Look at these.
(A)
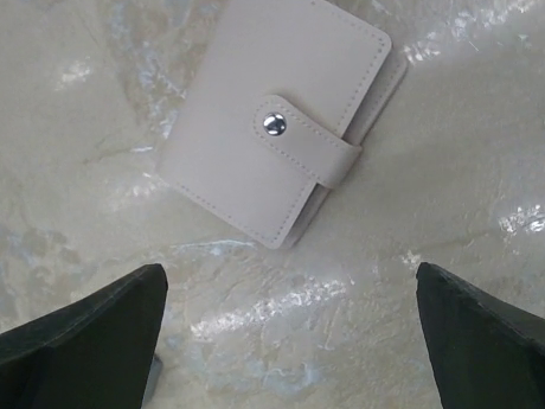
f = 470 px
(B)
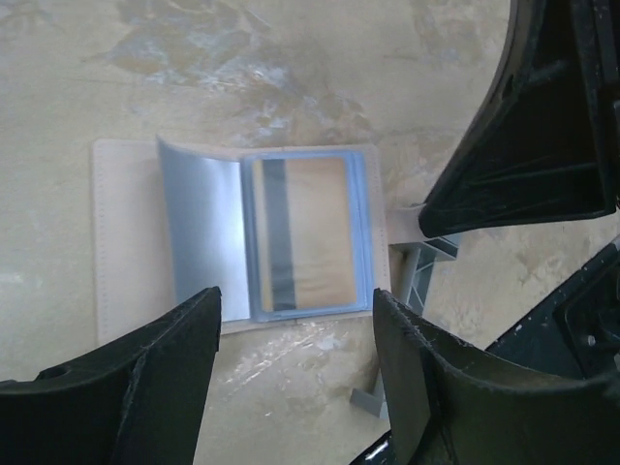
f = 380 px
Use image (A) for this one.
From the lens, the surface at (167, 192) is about 0.247 m away.
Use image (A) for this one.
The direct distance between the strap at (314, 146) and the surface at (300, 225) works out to 0.047 m.
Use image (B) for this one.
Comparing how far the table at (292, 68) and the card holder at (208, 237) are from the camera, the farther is the table.
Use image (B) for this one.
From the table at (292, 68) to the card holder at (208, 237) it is 0.125 m.
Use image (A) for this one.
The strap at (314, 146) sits 0.195 m from the camera.
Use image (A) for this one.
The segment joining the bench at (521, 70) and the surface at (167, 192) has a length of 0.174 m.
